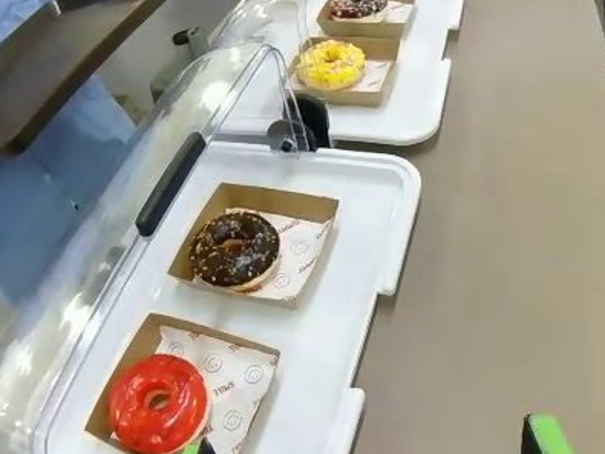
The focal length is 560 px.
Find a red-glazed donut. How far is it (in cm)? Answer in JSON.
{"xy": [153, 431], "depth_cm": 43.7}
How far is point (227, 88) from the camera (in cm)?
44.2
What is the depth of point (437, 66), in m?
0.704
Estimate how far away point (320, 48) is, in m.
0.737
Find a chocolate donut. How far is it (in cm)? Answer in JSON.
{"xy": [235, 252], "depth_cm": 54.6}
